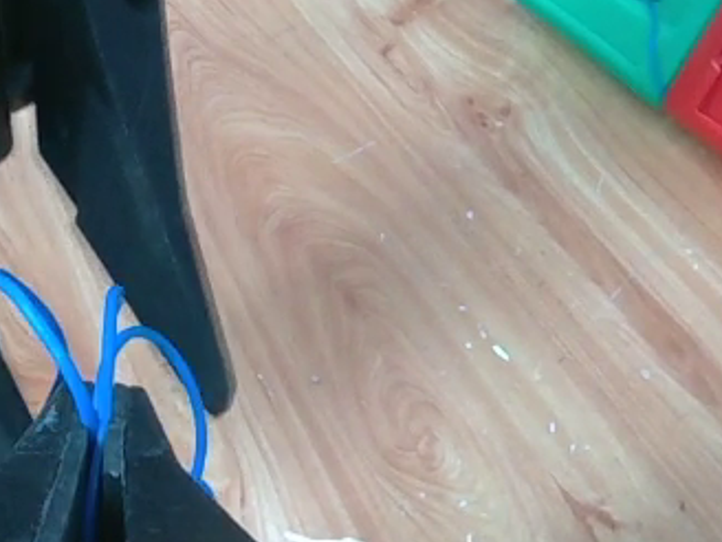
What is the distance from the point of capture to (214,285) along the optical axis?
0.465m

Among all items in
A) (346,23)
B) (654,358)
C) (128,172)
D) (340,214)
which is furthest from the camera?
(346,23)

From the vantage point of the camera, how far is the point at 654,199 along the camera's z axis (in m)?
0.433

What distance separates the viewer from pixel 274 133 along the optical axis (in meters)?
0.506

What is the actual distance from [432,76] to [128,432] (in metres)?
0.407

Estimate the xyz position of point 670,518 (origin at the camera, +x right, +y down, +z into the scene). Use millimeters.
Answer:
(106, 88, 366)

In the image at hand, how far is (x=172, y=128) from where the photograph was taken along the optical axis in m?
0.169

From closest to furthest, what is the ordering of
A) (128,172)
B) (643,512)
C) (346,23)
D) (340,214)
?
(128,172) → (643,512) → (340,214) → (346,23)

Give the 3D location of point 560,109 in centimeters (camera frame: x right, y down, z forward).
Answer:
(8.8, -7.4, 46.8)

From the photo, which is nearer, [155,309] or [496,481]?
[155,309]

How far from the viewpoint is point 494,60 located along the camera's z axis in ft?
1.619

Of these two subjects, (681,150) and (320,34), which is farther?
(320,34)

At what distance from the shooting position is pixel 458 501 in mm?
385

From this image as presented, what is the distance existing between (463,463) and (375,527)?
1.69 inches

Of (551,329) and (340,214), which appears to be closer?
(551,329)

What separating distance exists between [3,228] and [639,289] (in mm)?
335

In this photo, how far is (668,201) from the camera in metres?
0.431

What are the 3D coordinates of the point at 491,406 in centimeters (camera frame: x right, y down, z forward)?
(5.0, 5.4, 40.1)

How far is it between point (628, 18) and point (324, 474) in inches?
8.96

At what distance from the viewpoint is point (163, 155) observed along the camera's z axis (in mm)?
168

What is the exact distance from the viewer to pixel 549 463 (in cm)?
38.5

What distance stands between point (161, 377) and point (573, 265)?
0.189 meters

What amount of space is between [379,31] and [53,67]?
36.9cm
